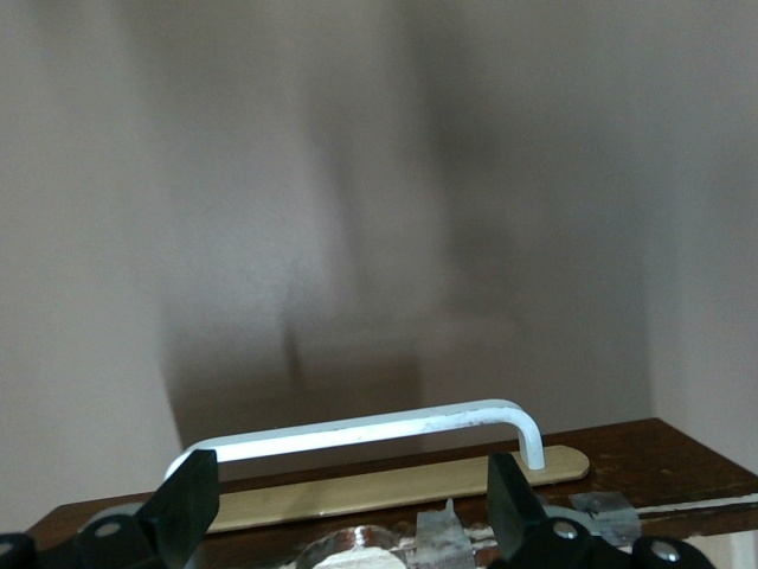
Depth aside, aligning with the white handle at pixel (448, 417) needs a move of 3.9 cm right and 0.2 cm up.
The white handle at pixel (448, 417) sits 20.4 cm from the camera.
